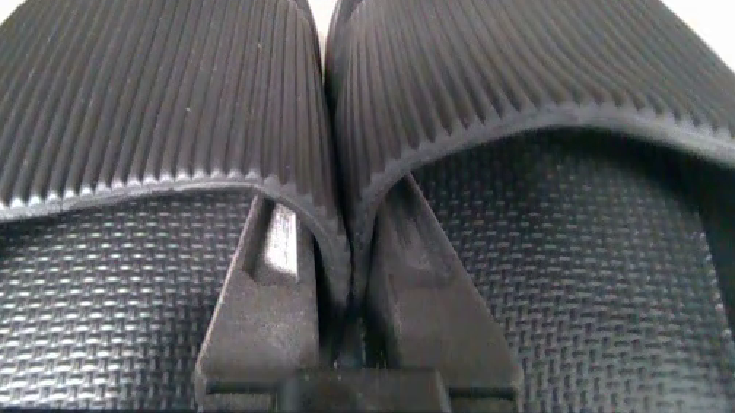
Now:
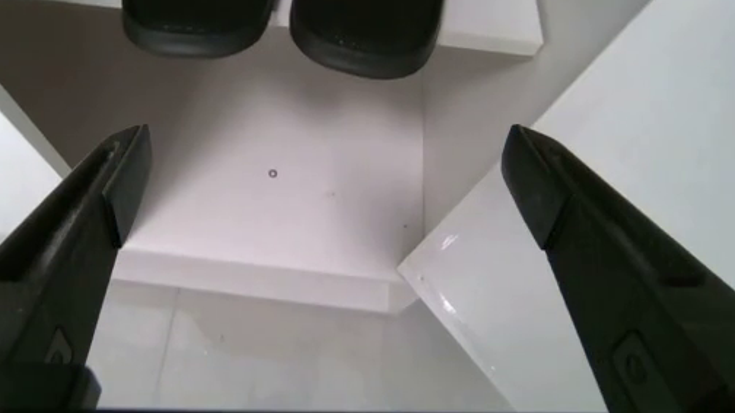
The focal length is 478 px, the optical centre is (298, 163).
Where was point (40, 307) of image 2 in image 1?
on the gripper
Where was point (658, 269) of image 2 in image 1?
on the gripper
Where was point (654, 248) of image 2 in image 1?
on the gripper
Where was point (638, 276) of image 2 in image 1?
on the gripper
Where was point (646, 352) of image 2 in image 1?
on the gripper
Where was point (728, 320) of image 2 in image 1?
on the gripper
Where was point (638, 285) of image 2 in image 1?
on the gripper
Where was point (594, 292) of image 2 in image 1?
on the gripper
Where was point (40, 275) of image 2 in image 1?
on the gripper
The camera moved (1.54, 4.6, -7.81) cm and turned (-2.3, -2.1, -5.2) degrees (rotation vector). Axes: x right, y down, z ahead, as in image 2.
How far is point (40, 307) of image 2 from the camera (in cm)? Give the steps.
In image 1: it moves with the camera, so can't triangulate
Depth ≈ 7.2 cm
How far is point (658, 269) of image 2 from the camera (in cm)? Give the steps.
In image 1: it moves with the camera, so can't triangulate
Depth ≈ 7.8 cm
